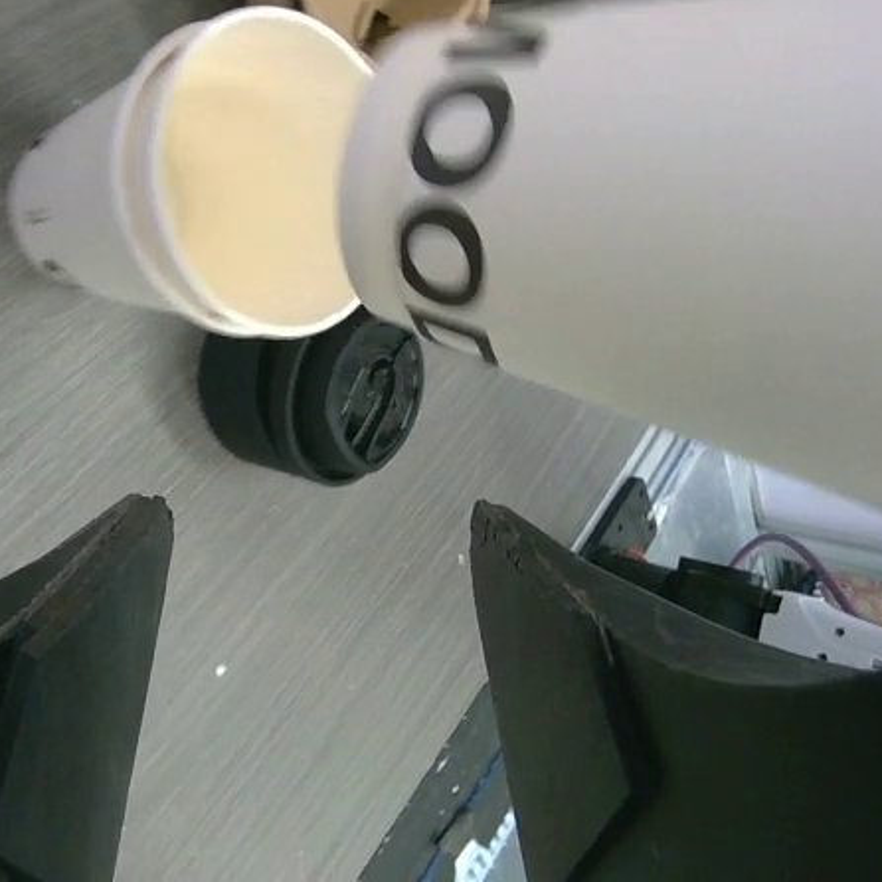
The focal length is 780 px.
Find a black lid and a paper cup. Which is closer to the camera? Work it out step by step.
Black lid: pixel (321, 408), depth ≈ 31.3 cm
Paper cup: pixel (677, 208), depth ≈ 10.2 cm
Compare the depths: 10.2 < 31.3
Closer: paper cup
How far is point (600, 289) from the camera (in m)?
0.112
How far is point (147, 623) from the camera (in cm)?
13.2
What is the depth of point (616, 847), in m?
0.077
